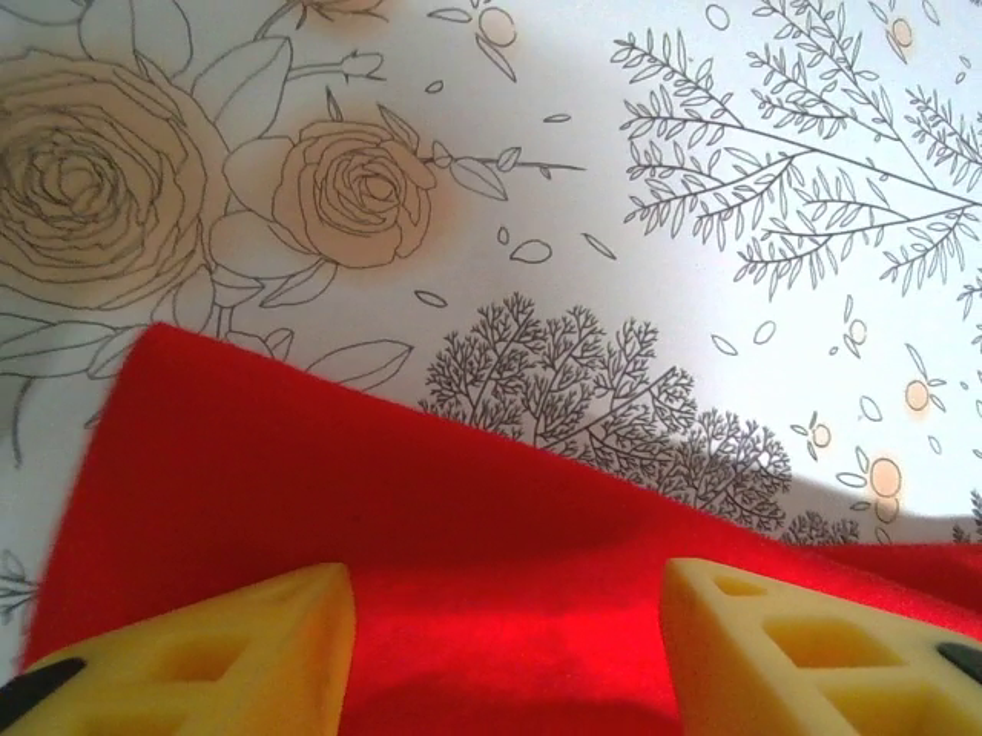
Name the horizontal side of the gripper, as seen in the picture, where the flowered table cover at (649, 241) is.
Right

Direction in the image for moving the flowered table cover at (649, 241) to the red cloth at (507, 563)? Answer up or down.
Down

Does 5 inches of forward motion undershoot the flowered table cover at (649, 241), in terms of where the gripper's fingertips end up?
No

